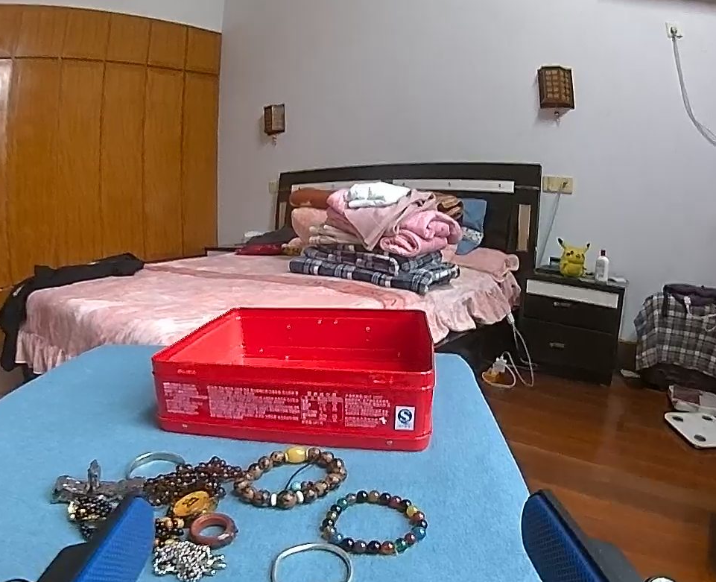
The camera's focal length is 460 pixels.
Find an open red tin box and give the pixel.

(295, 380)

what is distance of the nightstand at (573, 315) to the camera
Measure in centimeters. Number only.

196

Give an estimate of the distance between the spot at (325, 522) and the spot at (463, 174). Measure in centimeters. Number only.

257

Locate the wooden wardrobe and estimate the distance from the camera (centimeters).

(55, 177), 277 cm

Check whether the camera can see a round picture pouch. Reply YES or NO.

NO

